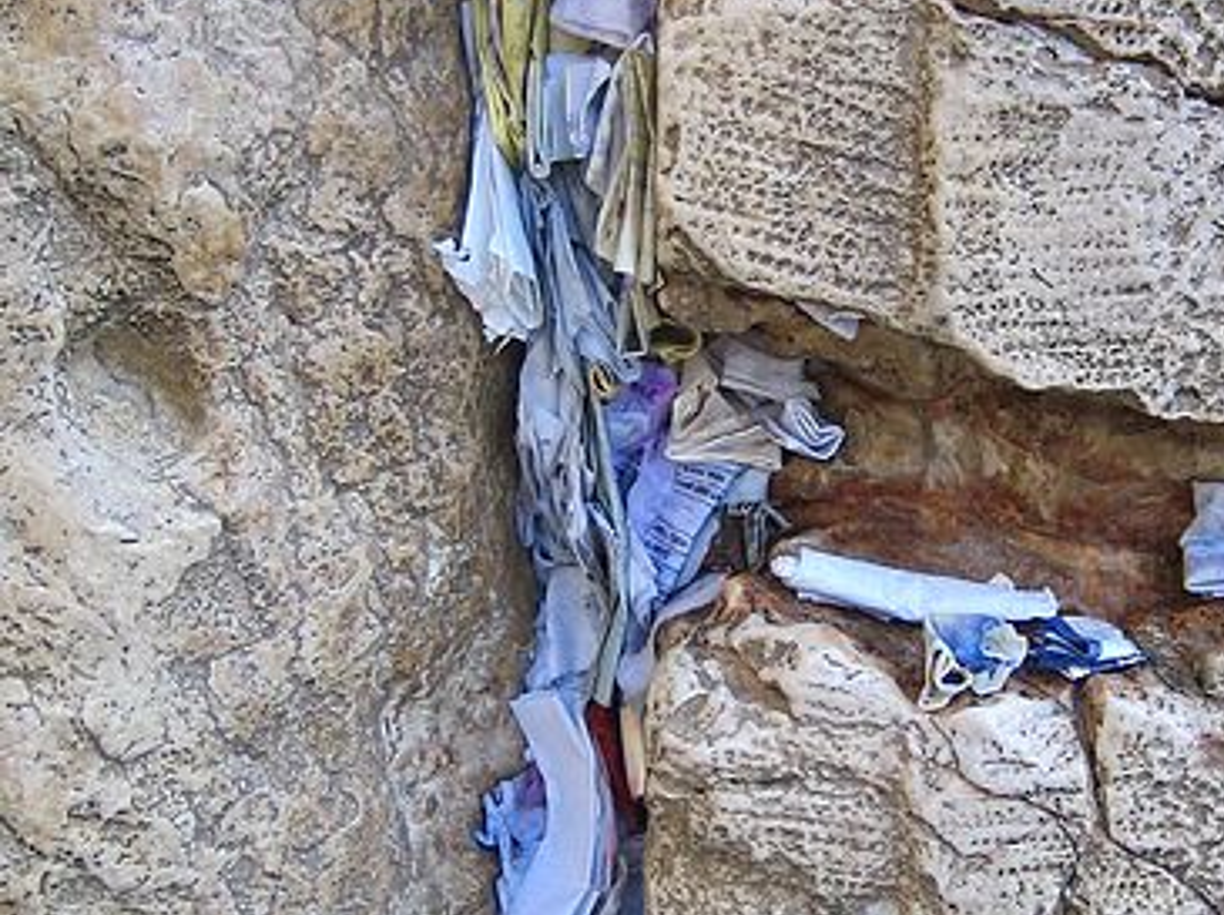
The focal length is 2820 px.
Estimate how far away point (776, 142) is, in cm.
69.9
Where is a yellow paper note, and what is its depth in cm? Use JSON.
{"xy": [521, 28], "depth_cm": 73.4}
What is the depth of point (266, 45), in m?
0.710
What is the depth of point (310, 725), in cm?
74.4
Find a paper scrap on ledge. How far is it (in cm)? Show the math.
Position in the image: (903, 588)
Endpoints: (772, 571), (1054, 611)
Size in pixels = √((1054 − 772)² + (611 − 571)²) = 285 px
Actual size ≈ 7.5 cm
Depth = focal length × actual size ÷ size in pixels = 2820 × 7.5 ÷ 285 = 74.2 cm
